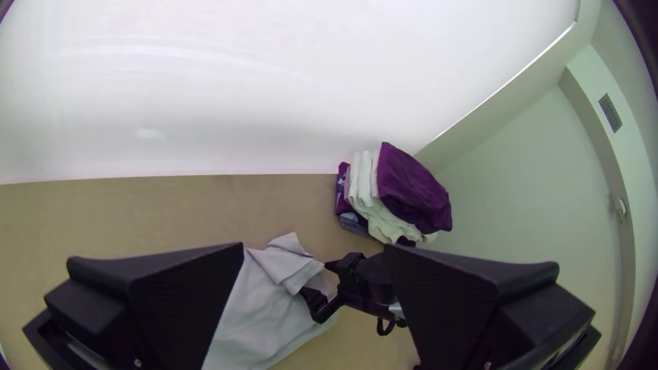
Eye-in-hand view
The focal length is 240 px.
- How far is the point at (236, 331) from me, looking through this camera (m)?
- 0.336 m
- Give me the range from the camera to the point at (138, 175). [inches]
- 14.9 in
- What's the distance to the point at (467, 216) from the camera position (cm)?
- 155.1 cm
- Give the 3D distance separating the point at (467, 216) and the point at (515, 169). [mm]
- 536 mm
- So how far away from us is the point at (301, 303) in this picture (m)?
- 0.435 m
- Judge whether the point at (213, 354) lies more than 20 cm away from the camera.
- yes
